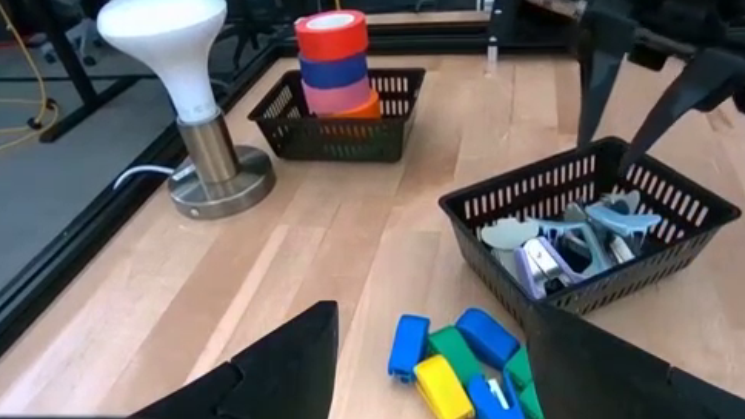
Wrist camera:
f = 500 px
Q1. If this photo were mirrored top-to-bottom, would the lamp appear on the left or right of the tape?
A1. Left.

Q2. Does nudging the lamp on its left side, as the camera sees it, move it closer or farther, relative to the tape?
A2. Closer.

Q3. Where, right or left, would the black basket @ (x=528, y=193) be in a left-right mirrored copy of the picture?
A3. Left.

Q4. If you cut the photo in half but wanted to keep the black basket @ (x=528, y=193), which half would you throw away, right or left?
A4. Left.

